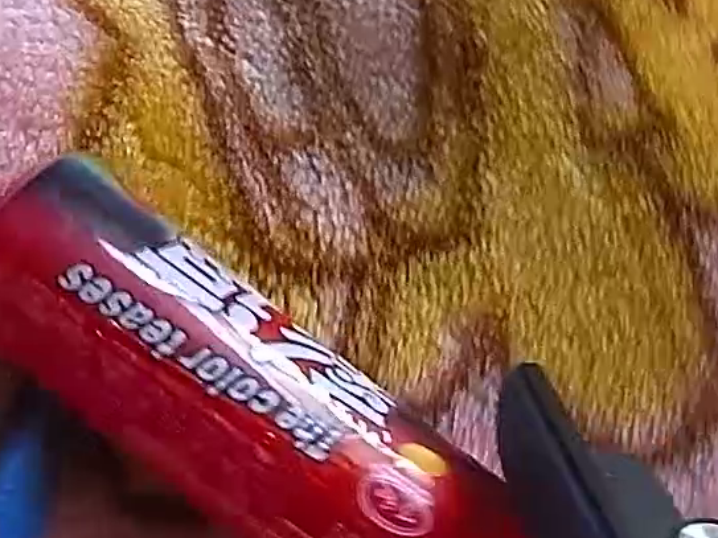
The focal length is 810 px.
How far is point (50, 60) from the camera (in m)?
0.112
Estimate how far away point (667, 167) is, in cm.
11.9
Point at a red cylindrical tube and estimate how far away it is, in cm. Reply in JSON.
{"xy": [90, 292], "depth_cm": 8.3}
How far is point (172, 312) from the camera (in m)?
0.084
